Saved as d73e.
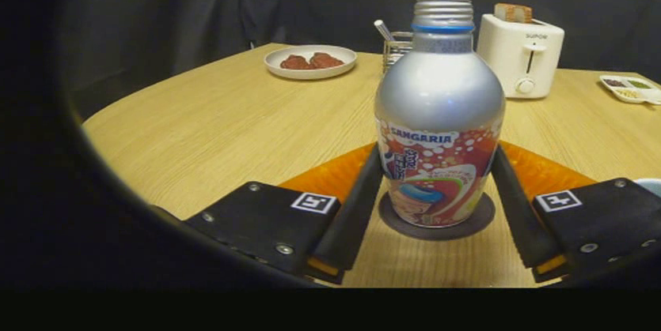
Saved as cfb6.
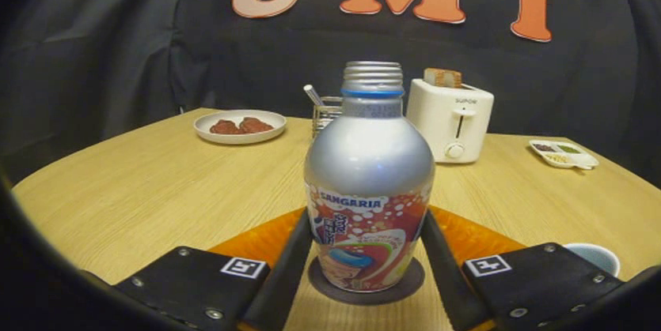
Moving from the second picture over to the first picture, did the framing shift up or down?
Down.
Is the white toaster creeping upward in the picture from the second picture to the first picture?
Yes.
